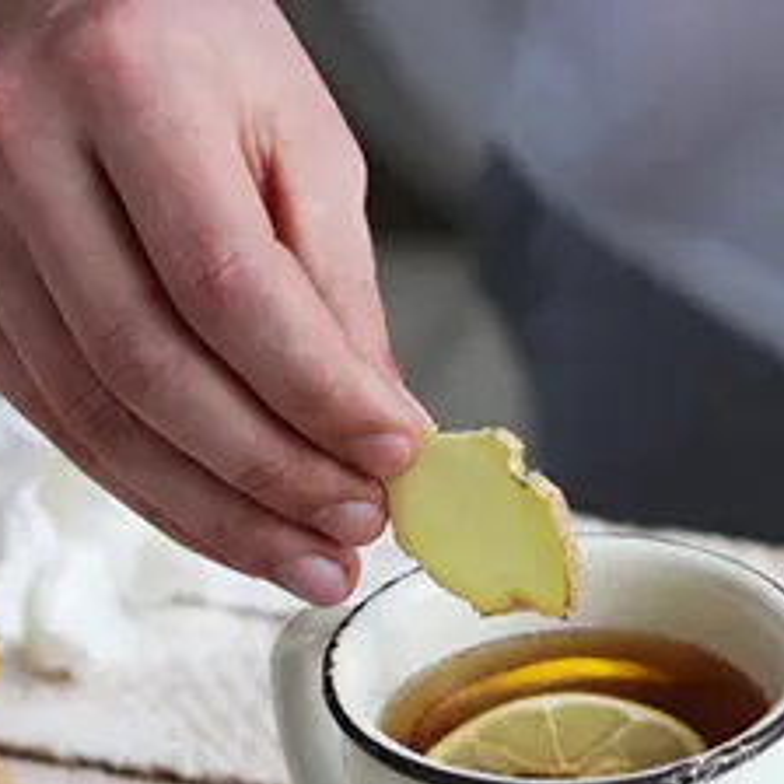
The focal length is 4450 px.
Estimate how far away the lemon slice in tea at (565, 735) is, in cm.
79.9
